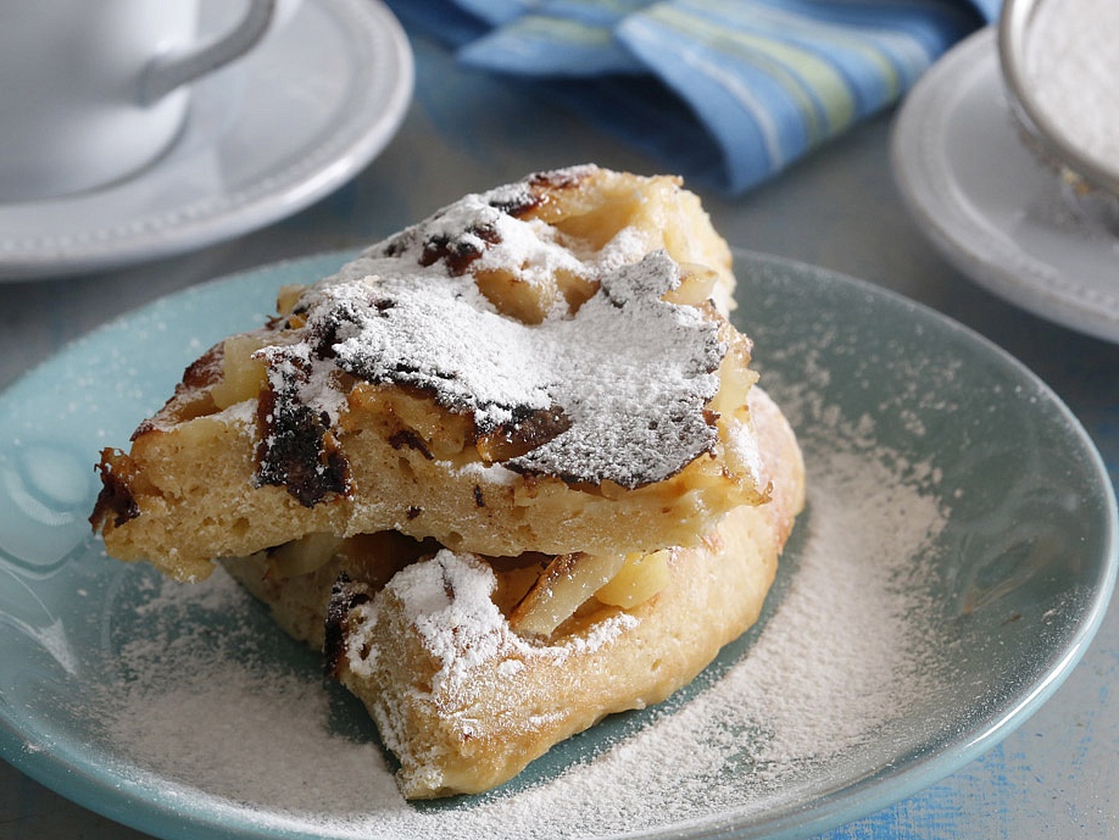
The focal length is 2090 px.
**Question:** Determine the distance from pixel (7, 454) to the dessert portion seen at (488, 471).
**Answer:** 0.11 meters

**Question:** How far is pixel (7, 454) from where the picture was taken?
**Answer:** 0.39 meters

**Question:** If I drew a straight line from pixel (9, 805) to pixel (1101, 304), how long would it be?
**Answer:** 0.23 meters

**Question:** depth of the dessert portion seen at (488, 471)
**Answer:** 0.32 meters

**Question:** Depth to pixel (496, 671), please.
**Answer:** 0.33 meters

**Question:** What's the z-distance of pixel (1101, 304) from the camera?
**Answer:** 0.42 meters

